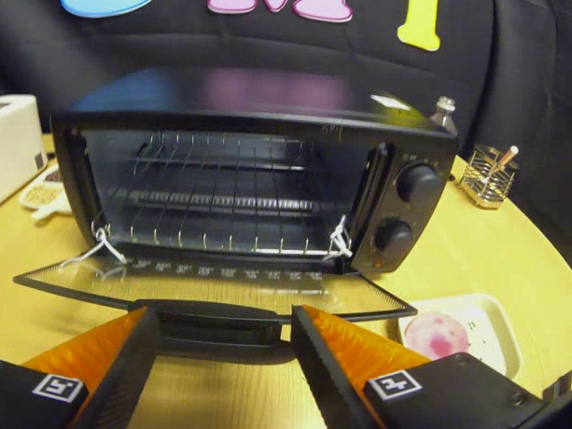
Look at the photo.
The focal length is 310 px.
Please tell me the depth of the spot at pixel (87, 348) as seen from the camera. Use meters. About 0.09 meters
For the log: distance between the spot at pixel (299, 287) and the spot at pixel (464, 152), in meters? About 1.00 meters
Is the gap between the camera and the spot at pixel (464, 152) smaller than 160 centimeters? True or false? True
